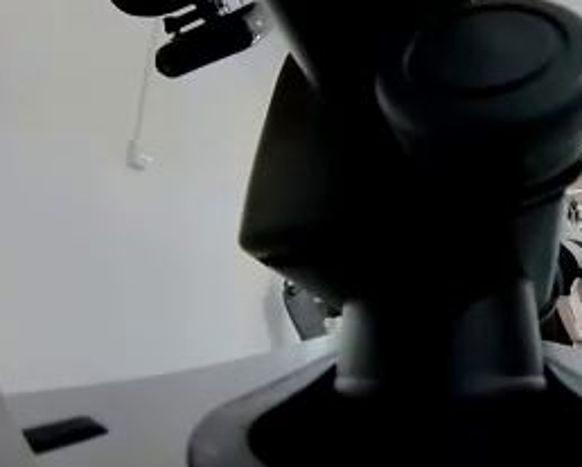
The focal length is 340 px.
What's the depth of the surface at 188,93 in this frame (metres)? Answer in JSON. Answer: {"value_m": 1.62}
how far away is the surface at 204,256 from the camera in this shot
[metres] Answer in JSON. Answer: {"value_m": 1.76}
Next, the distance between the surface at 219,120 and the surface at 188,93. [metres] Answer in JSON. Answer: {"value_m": 0.31}
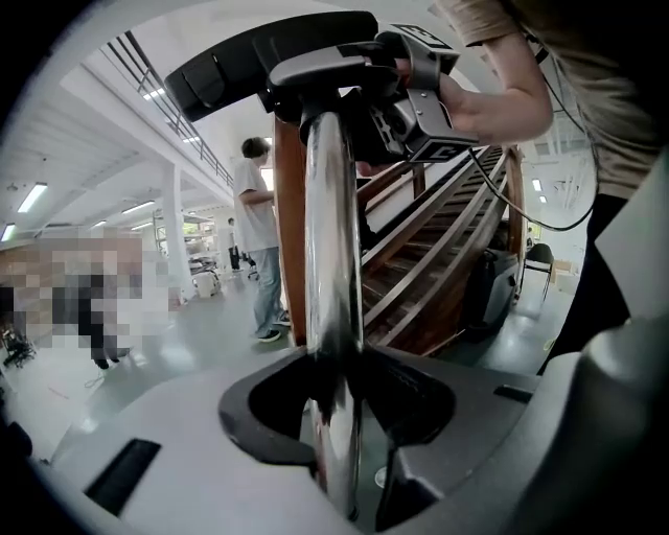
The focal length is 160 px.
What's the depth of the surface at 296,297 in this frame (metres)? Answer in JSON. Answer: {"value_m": 0.35}
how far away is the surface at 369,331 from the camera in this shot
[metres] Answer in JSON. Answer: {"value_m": 0.55}
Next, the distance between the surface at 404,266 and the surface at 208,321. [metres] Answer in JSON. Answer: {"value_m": 2.23}
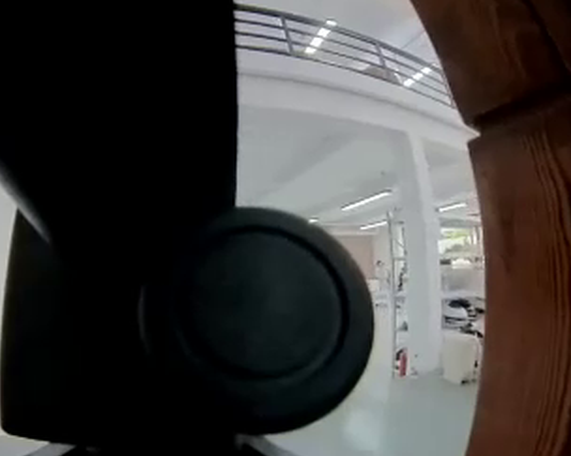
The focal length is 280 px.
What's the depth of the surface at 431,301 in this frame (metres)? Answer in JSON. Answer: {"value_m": 2.85}
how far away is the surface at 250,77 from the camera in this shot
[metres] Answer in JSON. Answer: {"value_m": 2.24}
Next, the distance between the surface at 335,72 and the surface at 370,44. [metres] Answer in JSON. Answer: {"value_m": 1.27}
